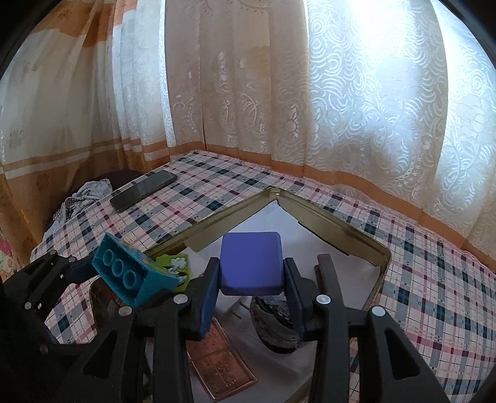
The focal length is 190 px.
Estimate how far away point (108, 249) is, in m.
0.116
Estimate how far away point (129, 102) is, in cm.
59.5
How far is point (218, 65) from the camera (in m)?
0.357
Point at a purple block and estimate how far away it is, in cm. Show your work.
Pixel: (250, 256)
Endpoints: (220, 264), (282, 263)
Apparent span = sqrt((282 - 220)**2 + (264 - 263)**2) = 62 px
True span ~ 3.8 cm
Depth = focal length * true span / apparent span = 190 * 3.8 / 62 = 11.6 cm
